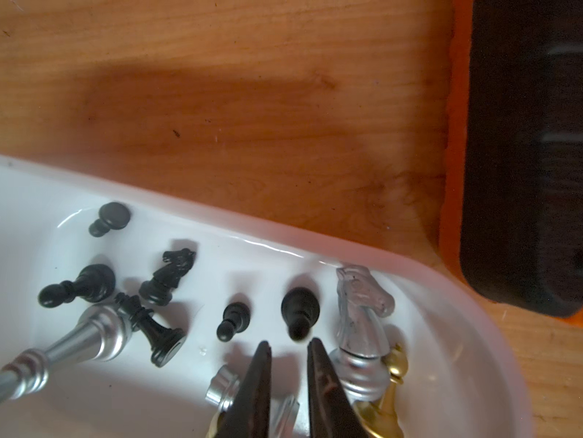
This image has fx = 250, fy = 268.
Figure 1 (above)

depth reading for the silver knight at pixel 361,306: 11.8 centimetres
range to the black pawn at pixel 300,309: 12.5 centimetres
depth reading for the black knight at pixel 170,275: 13.8 centimetres
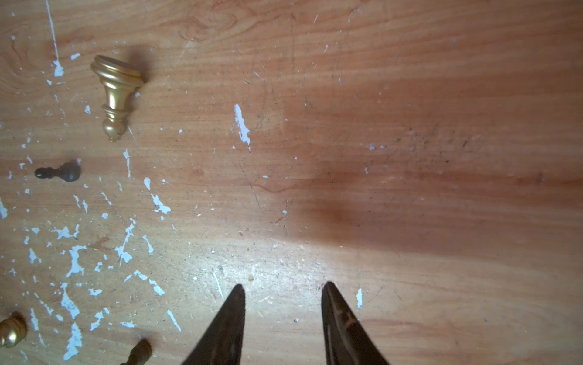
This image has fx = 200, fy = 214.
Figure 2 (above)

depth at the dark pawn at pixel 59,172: 16.9 centimetres
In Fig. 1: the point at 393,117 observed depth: 13.5 centimetres
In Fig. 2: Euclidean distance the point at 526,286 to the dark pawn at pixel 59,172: 34.0 centimetres
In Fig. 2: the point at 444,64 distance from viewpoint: 12.5 centimetres
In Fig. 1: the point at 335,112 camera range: 13.9 centimetres
